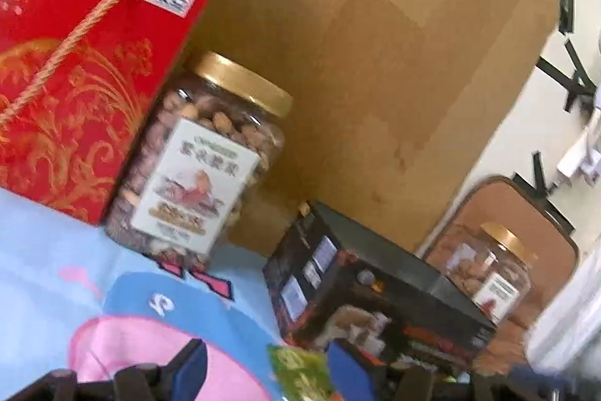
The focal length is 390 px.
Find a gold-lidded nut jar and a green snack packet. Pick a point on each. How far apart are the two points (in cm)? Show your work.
Gold-lidded nut jar: at (202, 166), depth ≈ 25.2 cm
Green snack packet: at (308, 391), depth ≈ 23.5 cm
Offset across the image ≈ 16.3 cm
Depth offset = 25.2 - 23.5 = 1.7 cm
Straight-line distance = sqrt(offset across the image^2 + depth offset^2) = sqrt(16.3^2 + 1.7^2) = 16.4 cm
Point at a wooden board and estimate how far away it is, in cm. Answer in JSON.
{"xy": [368, 57], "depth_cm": 36.1}
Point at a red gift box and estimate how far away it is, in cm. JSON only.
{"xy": [41, 67], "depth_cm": 19.7}
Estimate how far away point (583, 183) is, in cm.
49.6
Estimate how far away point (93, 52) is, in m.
0.202
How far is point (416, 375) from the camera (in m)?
0.090
